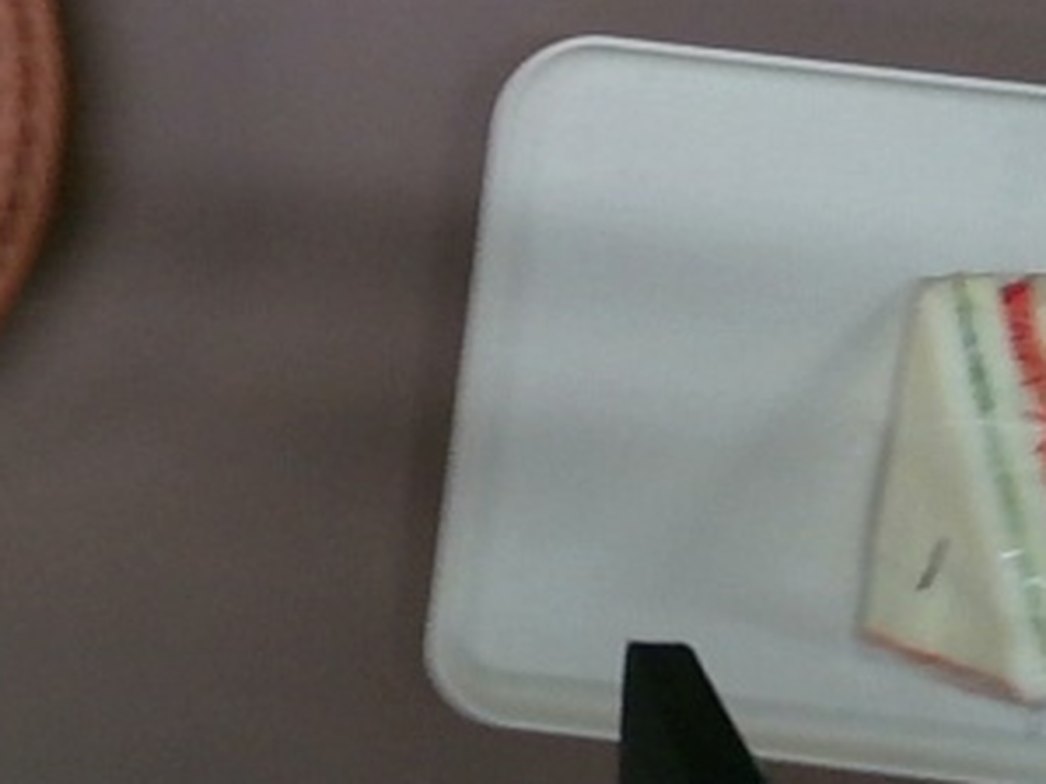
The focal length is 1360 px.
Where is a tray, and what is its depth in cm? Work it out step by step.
Location: (676, 383)
Opposite edges: (925, 779), (1000, 87)
Size in the image = √((1000 − 925)² + (779 − 87)²) = 696 px
True size ≈ 26.8 cm
Depth = focal length × true size ÷ size in the image = 1360 × 26.8 ÷ 696 = 52.4 cm
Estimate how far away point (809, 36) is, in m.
0.47
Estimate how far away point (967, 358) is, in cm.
47.4
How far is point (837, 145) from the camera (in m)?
0.48
